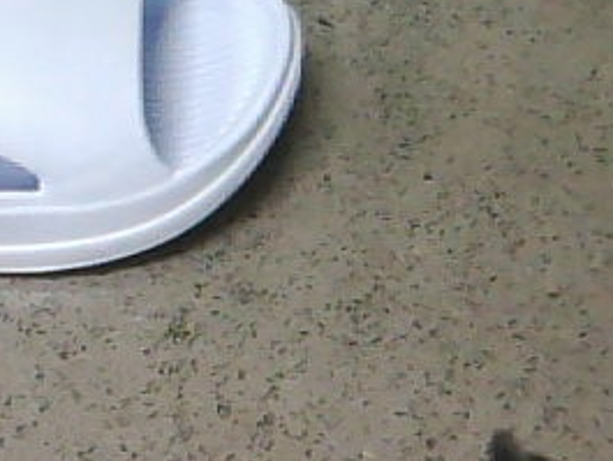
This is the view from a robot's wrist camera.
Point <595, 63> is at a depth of 38.4 centimeters.
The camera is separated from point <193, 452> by 28.4 centimeters.
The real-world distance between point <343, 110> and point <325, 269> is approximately 6.4 centimeters.
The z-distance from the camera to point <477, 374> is 30.4 centimeters.
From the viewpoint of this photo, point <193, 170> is 31.0 centimeters away.
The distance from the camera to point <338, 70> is 37.5 centimeters.
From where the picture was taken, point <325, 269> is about 32.3 centimeters away.
